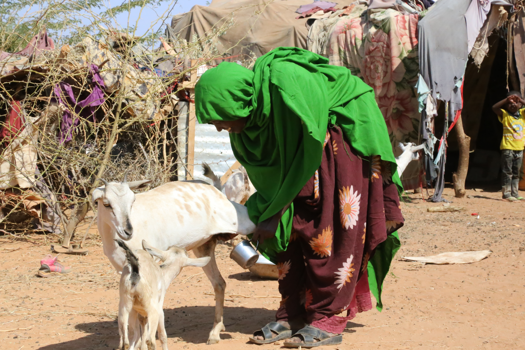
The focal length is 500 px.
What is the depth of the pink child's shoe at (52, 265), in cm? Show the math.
Edge pixels: (38, 269), (72, 269)
Actual size parallel to the image plane ≈ 37.9 cm
Size in the image = 72 - 38 = 34 px
Distance = focal length · actual size / size in the image = 500 · 37.9 / 34 = 557.4 cm
